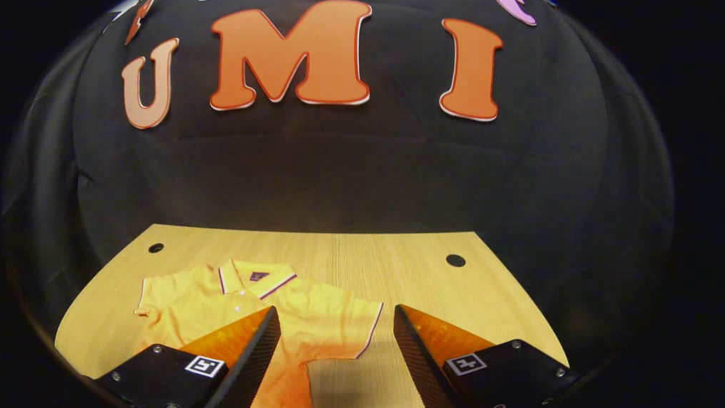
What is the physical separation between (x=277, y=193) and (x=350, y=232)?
226mm

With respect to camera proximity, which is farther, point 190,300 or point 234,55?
point 234,55

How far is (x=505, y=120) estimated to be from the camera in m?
0.456

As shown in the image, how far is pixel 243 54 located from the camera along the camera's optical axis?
0.335 metres

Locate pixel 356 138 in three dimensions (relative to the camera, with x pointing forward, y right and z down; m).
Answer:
(0.467, -0.010, -0.157)

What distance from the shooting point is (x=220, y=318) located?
27.1 cm

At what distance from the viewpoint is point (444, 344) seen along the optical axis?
8.9cm

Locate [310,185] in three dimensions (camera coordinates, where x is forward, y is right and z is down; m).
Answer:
(0.523, -0.120, -0.049)

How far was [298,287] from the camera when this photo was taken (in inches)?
15.23

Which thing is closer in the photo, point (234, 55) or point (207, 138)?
point (234, 55)

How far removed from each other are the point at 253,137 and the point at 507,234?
81.2 centimetres

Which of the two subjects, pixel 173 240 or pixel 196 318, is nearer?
pixel 196 318

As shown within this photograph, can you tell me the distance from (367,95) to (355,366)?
1.754ft

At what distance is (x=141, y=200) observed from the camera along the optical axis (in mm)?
483

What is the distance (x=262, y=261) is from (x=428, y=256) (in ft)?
1.251

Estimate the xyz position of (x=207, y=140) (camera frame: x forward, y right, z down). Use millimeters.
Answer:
(429, -358, -177)

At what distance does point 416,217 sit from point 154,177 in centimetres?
78.0

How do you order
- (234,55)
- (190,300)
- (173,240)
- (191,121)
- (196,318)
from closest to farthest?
(196,318) → (190,300) → (234,55) → (191,121) → (173,240)

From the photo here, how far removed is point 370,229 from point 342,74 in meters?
0.439

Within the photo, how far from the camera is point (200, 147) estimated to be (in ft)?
1.428

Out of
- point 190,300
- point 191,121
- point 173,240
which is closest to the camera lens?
point 190,300

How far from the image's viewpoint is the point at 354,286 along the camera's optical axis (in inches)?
16.08

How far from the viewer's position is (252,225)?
0.575m
